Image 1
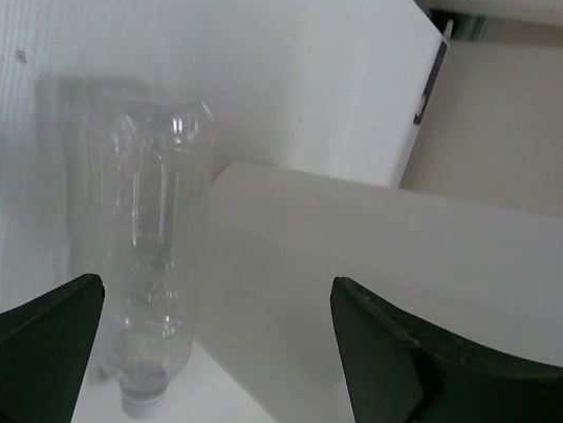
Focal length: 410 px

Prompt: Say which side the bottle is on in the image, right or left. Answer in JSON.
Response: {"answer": "left"}

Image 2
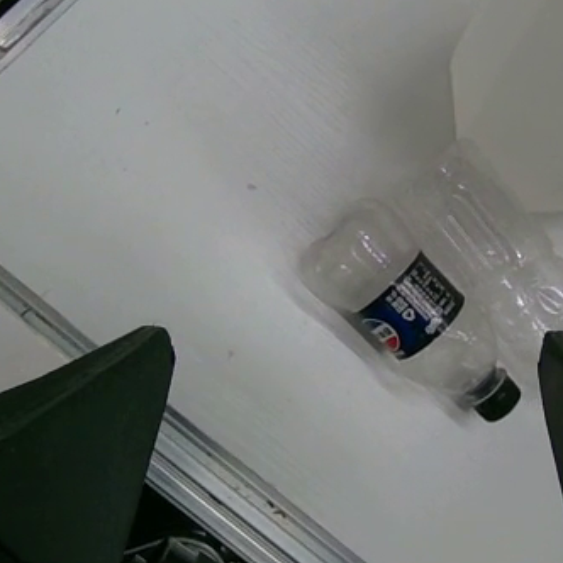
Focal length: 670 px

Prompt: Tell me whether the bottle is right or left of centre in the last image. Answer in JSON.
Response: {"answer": "right"}

